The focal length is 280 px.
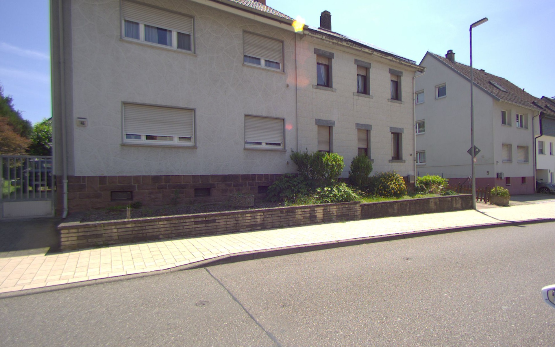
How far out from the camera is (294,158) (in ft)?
38.1

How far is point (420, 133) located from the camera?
86.0ft

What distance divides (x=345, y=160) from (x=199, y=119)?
7.04 m

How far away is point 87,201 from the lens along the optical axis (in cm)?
821

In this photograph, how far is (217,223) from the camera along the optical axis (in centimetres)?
685

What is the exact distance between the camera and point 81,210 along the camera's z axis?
7.86 m

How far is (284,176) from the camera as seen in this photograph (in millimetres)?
10499

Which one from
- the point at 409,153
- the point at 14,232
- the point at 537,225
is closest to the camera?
the point at 14,232

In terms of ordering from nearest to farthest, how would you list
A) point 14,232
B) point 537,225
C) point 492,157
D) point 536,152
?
point 14,232 < point 537,225 < point 492,157 < point 536,152

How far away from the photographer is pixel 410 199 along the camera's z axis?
35.6 ft

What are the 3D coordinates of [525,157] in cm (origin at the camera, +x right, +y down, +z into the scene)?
(2115, -149, 2449)

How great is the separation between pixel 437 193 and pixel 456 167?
13.8m

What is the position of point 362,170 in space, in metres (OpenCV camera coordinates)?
(3.52, -0.22, 12.06)

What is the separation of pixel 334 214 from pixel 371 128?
23.4 feet

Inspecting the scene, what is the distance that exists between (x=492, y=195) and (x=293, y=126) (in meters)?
11.5

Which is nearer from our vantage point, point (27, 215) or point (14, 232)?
point (14, 232)

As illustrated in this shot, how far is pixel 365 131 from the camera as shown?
568 inches

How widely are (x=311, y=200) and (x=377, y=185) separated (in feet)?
13.0

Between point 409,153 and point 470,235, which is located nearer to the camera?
point 470,235

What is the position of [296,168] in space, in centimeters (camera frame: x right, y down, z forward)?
(69, -28, 1196)

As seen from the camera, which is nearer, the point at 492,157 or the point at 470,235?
the point at 470,235

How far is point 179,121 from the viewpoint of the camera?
9.67 metres

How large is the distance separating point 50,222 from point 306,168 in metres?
8.11
